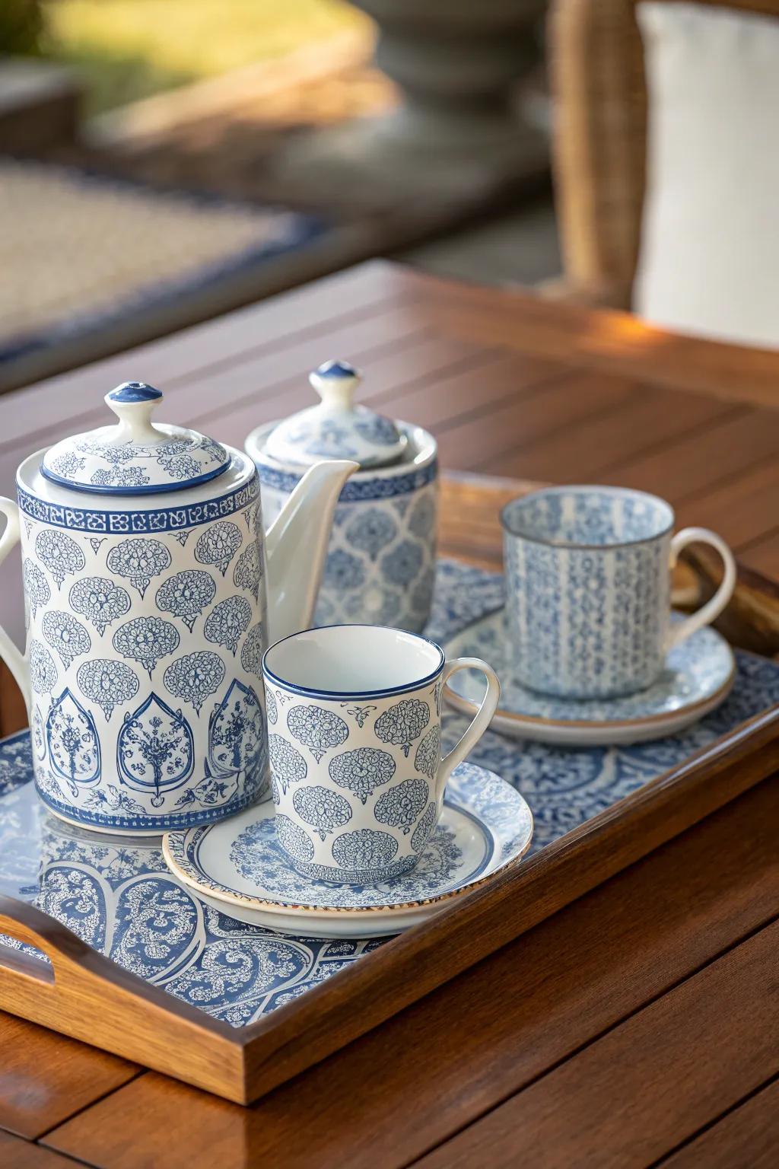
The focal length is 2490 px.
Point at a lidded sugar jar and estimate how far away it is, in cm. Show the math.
Location: (364, 504)
Edges: (313, 373), (411, 630)
Apparent size = sqrt((411 - 313)**2 + (630 - 373)**2) = 275 px
Actual size ~ 13.0 cm
Distance from the camera = focal length * actual size / apparent size = 2490 * 13.0 / 275 = 117.7 cm
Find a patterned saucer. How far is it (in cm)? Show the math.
Location: (355, 911)
Edges: (180, 879), (530, 837)
Apparent size = sqrt((530 - 180)**2 + (879 - 837)**2) = 353 px
Actual size ~ 14.3 cm
Distance from the camera = focal length * actual size / apparent size = 2490 * 14.3 / 353 = 100.9 cm
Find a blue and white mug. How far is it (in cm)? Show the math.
Location: (361, 747)
Edges: (347, 883), (373, 625)
Apparent size = sqrt((373 - 347)**2 + (883 - 625)**2) = 259 px
Actual size ~ 10.3 cm
Distance from the camera = focal length * actual size / apparent size = 2490 * 10.3 / 259 = 99.0 cm
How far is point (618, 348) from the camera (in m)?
1.726
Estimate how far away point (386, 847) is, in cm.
99.3
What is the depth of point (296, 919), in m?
0.979
